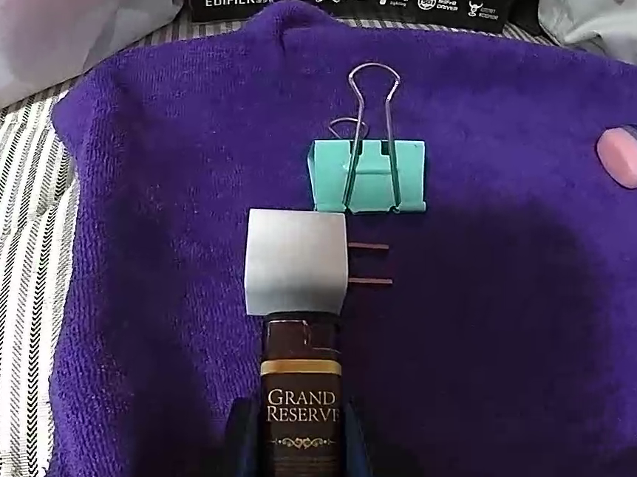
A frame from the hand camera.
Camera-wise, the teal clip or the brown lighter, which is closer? Comparing how far the teal clip and the brown lighter are from the camera, the nearer is the brown lighter.
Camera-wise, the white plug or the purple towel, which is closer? Comparing how far the white plug and the purple towel are from the camera, the nearer is the white plug.
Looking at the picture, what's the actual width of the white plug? The real-world width of the white plug is close to 28 mm.
